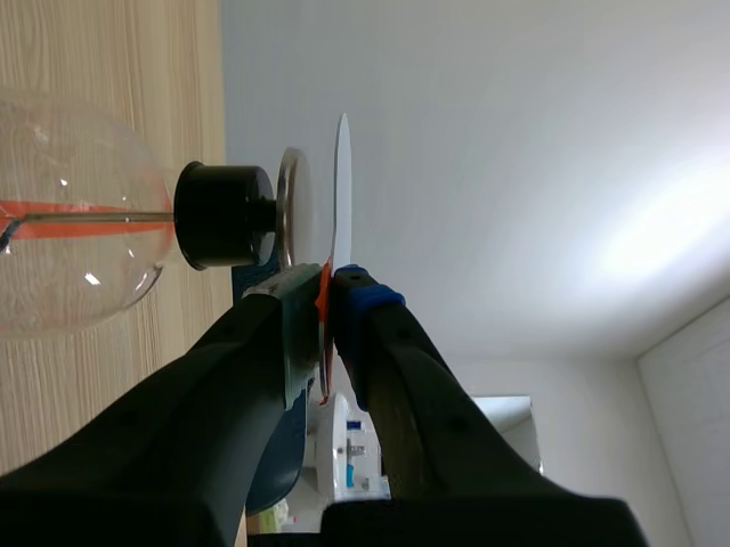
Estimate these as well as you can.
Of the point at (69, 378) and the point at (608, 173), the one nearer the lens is the point at (69, 378).
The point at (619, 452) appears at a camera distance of 2.6 m.
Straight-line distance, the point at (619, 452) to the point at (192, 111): 3.0 m.
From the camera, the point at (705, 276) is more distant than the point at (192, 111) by 1.6 m.
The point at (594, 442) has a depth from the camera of 2.7 m.
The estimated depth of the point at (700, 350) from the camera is 2.3 m.
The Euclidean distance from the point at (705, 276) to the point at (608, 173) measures 1.0 m.
